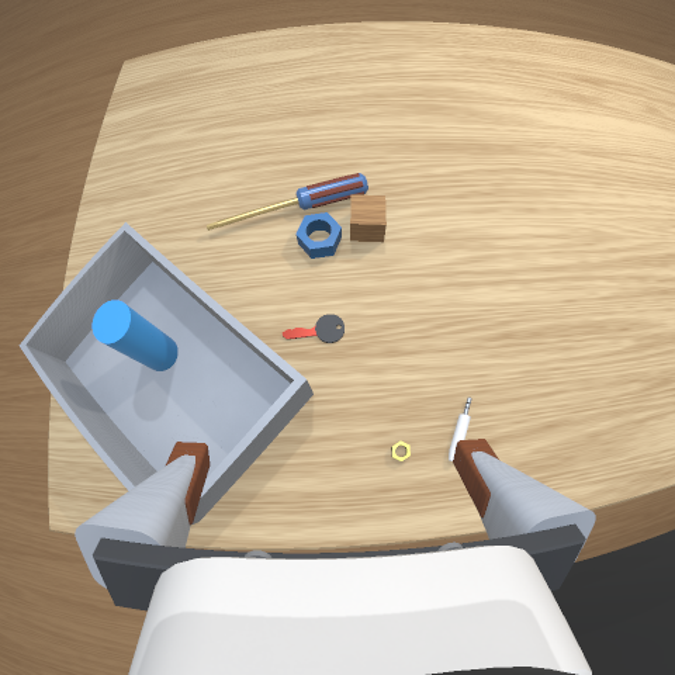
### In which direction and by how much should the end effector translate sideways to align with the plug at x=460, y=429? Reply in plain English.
That's 0.105 m to the right.

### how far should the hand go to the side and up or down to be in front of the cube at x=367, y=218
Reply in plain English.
Translate 0.043 m to the right and 0.053 m up.

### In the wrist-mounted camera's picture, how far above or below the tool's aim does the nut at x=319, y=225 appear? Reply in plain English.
Shift 0.045 m up to line up.

